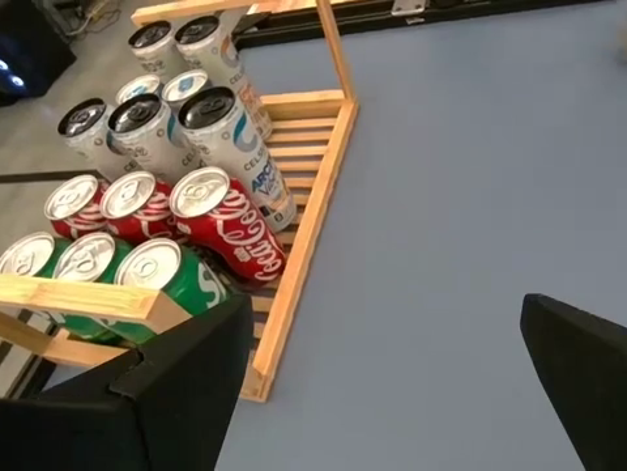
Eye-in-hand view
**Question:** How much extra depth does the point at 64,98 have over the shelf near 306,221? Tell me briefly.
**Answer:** I'd say 263.3 cm.

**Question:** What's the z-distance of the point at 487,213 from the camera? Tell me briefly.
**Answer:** Close to 40.0 cm.

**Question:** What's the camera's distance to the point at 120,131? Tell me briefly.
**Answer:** Approximately 37.9 cm.

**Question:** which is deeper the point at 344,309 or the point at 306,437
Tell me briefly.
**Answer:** The more distant is the point at 344,309.

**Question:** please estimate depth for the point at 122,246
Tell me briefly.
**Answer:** Close to 34.0 cm.

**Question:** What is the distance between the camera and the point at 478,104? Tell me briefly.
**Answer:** Maybe 49.7 cm.

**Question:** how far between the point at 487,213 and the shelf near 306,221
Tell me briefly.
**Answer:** I'd say 17.9 cm.

